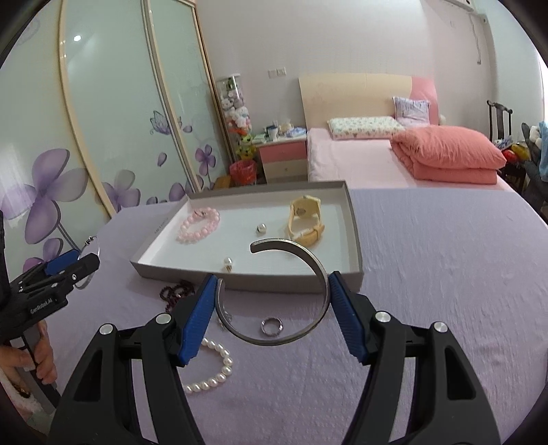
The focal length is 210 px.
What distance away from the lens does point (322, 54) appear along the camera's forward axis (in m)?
1.52

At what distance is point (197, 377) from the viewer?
158mm

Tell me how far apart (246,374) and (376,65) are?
7.811 feet

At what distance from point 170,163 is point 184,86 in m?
0.74

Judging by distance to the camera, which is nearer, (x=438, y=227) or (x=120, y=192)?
(x=438, y=227)

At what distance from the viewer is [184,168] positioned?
4.890 feet

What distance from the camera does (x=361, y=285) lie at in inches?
7.92

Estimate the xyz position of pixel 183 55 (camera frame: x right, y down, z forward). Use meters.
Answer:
(-0.794, -1.474, 1.295)

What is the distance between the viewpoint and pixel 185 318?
0.08m

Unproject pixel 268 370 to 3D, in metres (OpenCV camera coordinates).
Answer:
(-0.005, 0.135, 0.159)

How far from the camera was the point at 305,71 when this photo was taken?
1.66 meters

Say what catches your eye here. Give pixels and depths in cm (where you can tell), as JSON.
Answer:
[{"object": "pink bed", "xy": [360, 164], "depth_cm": 116.4}, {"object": "open metal cuff", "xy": [320, 270], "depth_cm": 12.1}, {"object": "cream watch", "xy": [304, 220], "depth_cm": 32.7}, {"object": "pink bead bracelet", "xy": [198, 225]}, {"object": "white pearl bracelet", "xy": [214, 369]}, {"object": "silver ring", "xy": [272, 325]}]

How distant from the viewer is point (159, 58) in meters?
1.00

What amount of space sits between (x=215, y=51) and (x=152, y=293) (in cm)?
236.7

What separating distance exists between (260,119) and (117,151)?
5.004 ft

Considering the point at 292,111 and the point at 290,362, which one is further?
the point at 292,111

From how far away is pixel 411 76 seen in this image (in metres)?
1.42

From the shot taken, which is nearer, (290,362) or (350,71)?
(290,362)
